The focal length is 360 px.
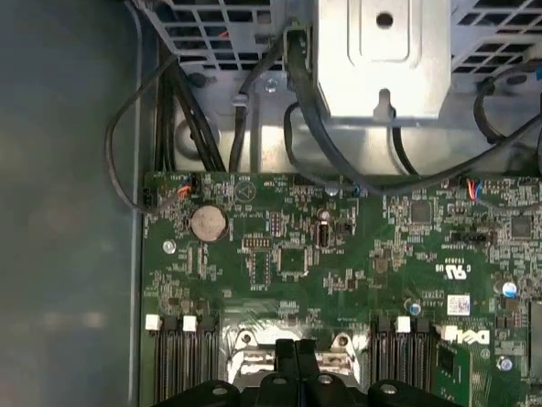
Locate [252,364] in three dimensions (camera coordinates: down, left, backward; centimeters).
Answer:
(9.0, 1.0, -20.1)

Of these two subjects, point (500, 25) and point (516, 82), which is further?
point (516, 82)

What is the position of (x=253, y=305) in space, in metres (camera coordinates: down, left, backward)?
(0.059, 0.010, -0.209)

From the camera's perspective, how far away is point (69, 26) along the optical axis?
0.144m

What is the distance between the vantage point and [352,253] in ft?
0.686

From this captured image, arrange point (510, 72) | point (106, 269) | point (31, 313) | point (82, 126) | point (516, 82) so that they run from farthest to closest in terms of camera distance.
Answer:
point (516, 82), point (510, 72), point (106, 269), point (82, 126), point (31, 313)

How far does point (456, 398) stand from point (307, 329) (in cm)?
8.2

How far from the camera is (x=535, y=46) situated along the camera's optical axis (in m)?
0.182

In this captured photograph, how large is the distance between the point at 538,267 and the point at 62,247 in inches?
9.63

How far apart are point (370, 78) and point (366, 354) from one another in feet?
0.498

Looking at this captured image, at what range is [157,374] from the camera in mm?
207

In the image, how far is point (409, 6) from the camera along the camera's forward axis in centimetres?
13.2

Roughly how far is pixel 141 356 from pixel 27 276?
0.363 feet

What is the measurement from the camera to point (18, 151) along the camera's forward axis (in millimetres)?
115

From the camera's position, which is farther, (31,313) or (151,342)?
(151,342)

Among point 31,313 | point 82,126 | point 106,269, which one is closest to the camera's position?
point 31,313

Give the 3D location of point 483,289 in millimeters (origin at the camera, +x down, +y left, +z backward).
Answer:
(49, -123, -205)

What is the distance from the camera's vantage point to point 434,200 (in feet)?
0.686

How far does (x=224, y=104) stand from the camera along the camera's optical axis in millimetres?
233

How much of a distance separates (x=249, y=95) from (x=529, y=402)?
0.244 metres

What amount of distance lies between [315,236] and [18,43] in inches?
6.19

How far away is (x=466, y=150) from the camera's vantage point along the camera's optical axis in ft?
0.732
